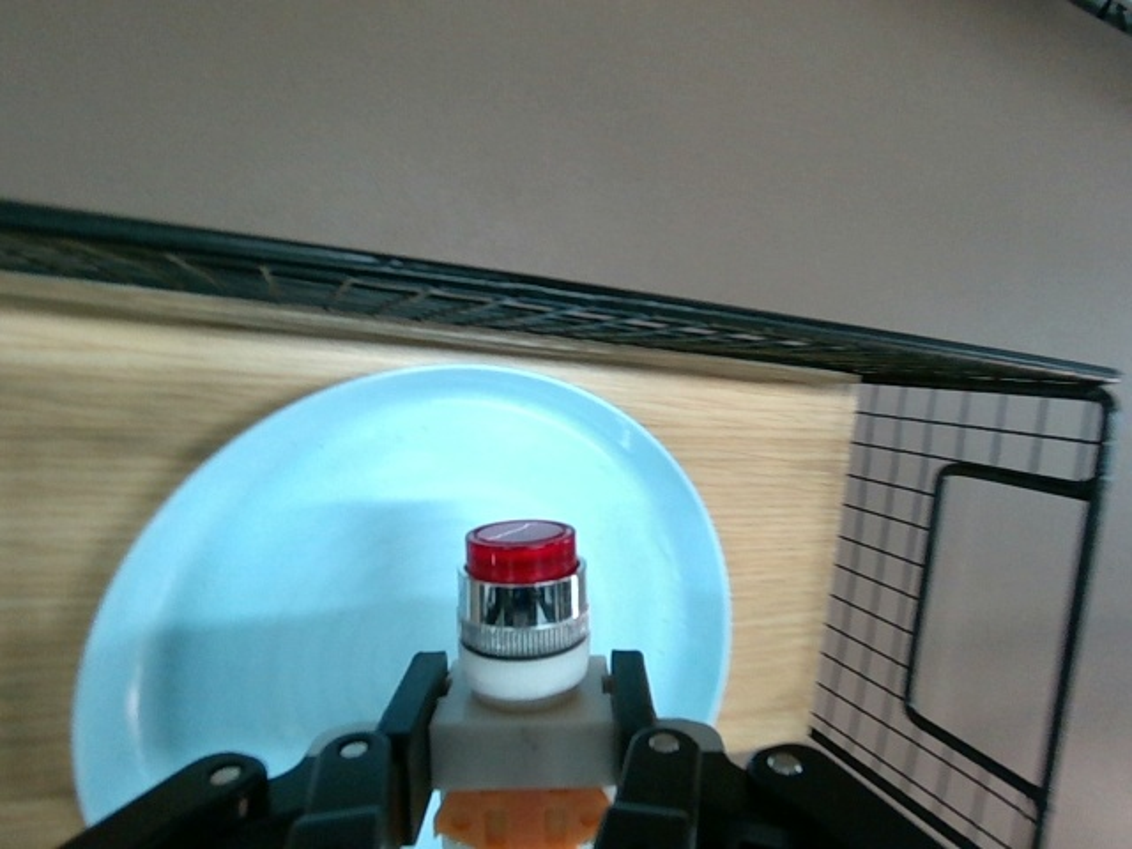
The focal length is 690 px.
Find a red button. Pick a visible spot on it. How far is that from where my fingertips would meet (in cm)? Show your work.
Where the fingertips would meet: at (528, 691), depth ≈ 16.4 cm
Red button: at (524, 549), depth ≈ 14.0 cm
Ahead = object depth - fingertip depth = 14.0 - 16.4 = -2.4 cm
Right of the fingertips ≈ 0.1 cm
Down from the fingertips ≈ -3.8 cm
Total distance = √(ahead² + right² + down²) = √((-2.4)² + 0.1² + (-3.8)²) = 4.5 cm
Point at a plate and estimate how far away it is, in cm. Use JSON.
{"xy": [266, 618], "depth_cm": 22.8}
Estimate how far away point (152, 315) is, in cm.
25.9
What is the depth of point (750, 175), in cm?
42.6
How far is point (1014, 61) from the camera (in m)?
0.501
